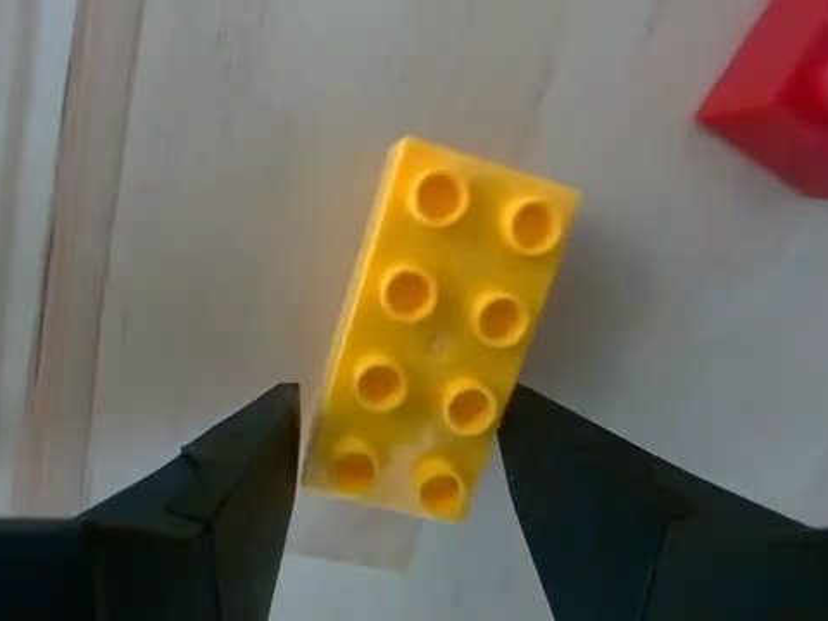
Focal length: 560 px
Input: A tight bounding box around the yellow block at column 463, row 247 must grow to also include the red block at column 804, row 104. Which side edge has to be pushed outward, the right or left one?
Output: right
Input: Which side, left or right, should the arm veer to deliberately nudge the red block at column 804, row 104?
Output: right
